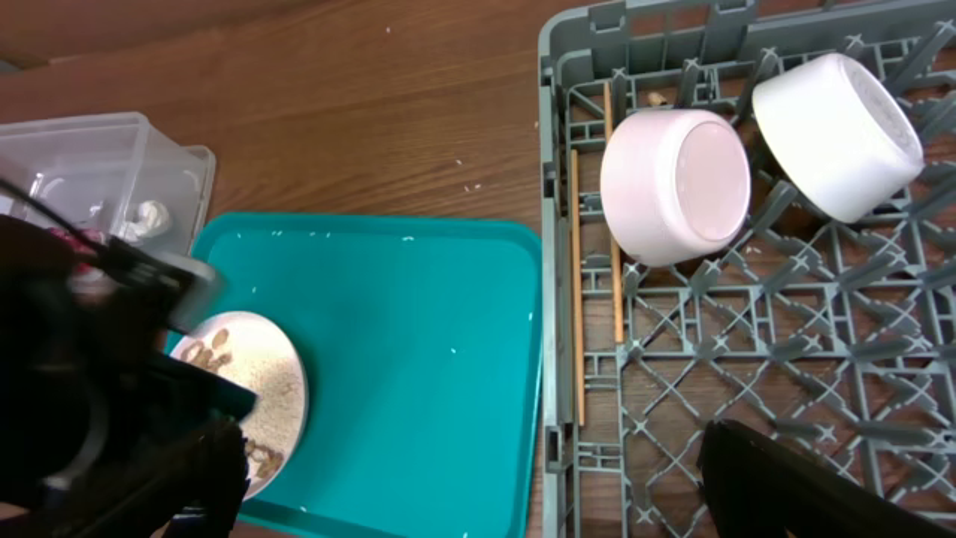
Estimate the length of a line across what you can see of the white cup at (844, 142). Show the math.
Physical size ≈ 10.4 cm
Opposite edges: (792, 68), (884, 199)
Size in pixels = √((884 − 792)² + (199 − 68)²) = 160 px
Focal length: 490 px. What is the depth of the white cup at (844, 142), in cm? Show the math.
Depth = focal length × physical size ÷ size in pixels = 490 × 10.4 ÷ 160 = 31.9 cm
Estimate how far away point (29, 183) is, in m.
0.67
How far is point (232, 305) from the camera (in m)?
0.53
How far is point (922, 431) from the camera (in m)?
0.28
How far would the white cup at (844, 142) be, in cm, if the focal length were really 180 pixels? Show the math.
Depth = focal length × physical size ÷ size in pixels = 180 × 10.4 ÷ 160 = 11.7 cm
